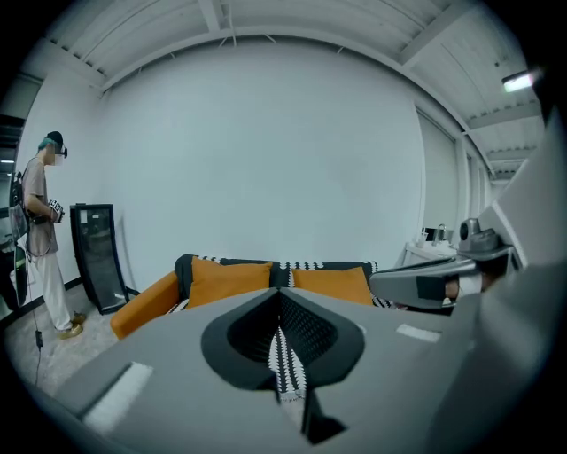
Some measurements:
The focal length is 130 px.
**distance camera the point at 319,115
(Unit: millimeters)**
Somewhere near 823 mm.

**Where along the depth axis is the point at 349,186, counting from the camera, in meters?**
Close to 0.901 m.

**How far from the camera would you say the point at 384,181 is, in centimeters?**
About 90.6 cm from the camera.

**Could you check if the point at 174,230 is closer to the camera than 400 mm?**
No.

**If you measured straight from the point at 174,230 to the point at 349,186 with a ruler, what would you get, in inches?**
About 54.3 in, straight-line.

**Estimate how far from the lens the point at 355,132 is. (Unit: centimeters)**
I'd estimate 84.8 cm.

